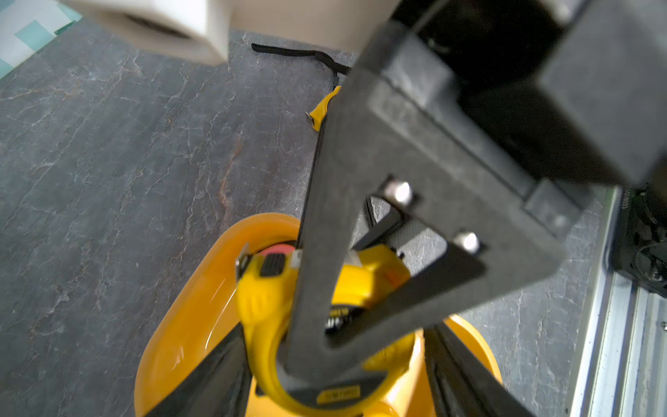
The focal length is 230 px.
Query: Along the gripper frame's vertical axis, how far is the tape measure at (313, 401) from where the gripper points in meters?
Result: down: 0.007 m
Query: Work out how far left or right the tape measure at (313, 401) is from the claw. (in meters)
Result: left: 0.008 m
Query: Looking at this photo, what's the depth of the tape measure at (313, 401) in meters?
Result: 0.082 m
